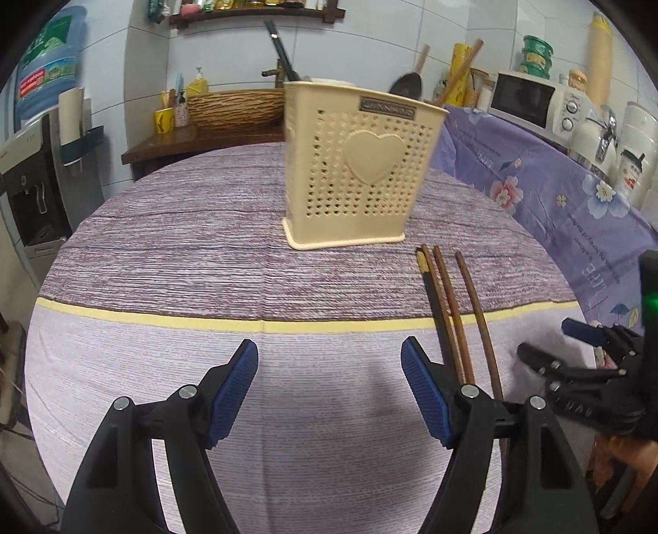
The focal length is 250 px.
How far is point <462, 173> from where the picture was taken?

I'd say 851 mm.

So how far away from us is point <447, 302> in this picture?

Roughly 214 mm from the viewpoint.

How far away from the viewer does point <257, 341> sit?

It's roughly 164 mm from the lens.

